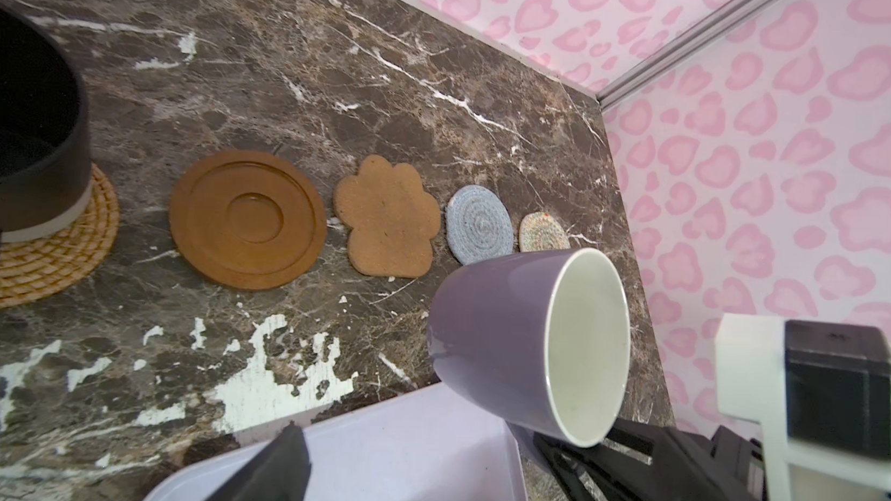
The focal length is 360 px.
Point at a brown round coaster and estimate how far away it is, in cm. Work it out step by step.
Position in the image: (248, 210)
Edge pixels: (247, 151), (247, 288)
Size in the image = 288 - 151 = 137 px
Real size ≈ 10.7 cm
Distance from the camera = focal length × real size / size in the image = 360 × 10.7 / 137 = 28.1 cm
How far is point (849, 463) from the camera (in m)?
0.113
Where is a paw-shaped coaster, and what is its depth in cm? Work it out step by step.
Position in the image: (384, 205)
Edge pixels: (383, 275), (389, 163)
Size in the image = √((389 - 383)² + (275 - 163)²) = 112 px
Real size ≈ 11.4 cm
Distance from the camera = focal length × real size / size in the image = 360 × 11.4 / 112 = 36.6 cm
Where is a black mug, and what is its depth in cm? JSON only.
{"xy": [50, 111], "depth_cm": 20.2}
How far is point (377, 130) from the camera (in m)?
0.400
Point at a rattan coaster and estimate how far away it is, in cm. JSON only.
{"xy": [50, 275], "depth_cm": 21.8}
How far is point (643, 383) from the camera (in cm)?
59.5
